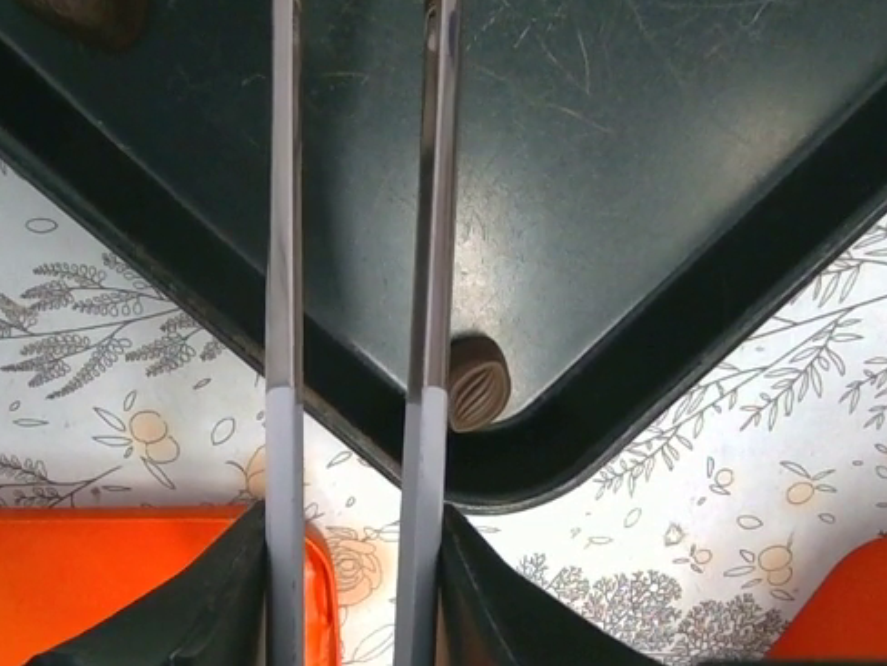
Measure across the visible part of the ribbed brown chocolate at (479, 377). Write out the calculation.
Real size ≈ 2.6 cm
Edge pixels: (479, 333), (479, 426)
Size in the image = 426 - 333 = 93 px
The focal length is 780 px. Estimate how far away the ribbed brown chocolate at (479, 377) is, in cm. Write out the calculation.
Distance = focal length * real size / size in the image = 780 * 2.6 / 93 = 21.8 cm
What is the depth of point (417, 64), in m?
0.191
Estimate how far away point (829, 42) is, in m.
0.194
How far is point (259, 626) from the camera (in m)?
0.086
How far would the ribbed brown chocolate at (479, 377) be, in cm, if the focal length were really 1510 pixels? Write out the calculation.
Distance = focal length * real size / size in the image = 1510 * 2.6 / 93 = 42.2 cm
